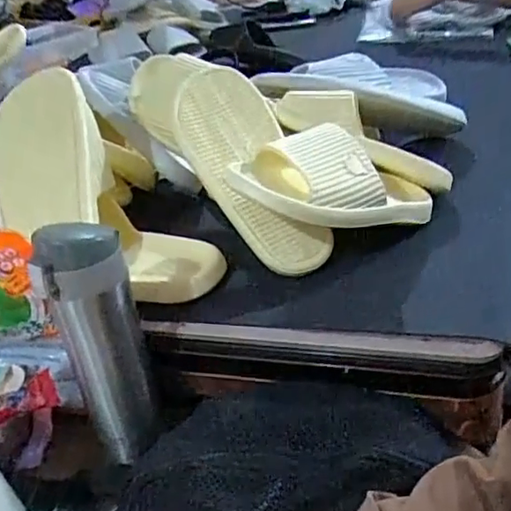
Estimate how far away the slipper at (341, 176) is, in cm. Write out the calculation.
Opposite edges: (266, 144), (425, 223)
Actual span across the view ≈ 16.9 cm
Span in the image = √((425 − 266)² + (223 − 144)²) = 178 px
Focal length ≈ 580 px
Distance = focal length × actual span / span in the image = 580 × 16.9 / 178 = 55.1 cm
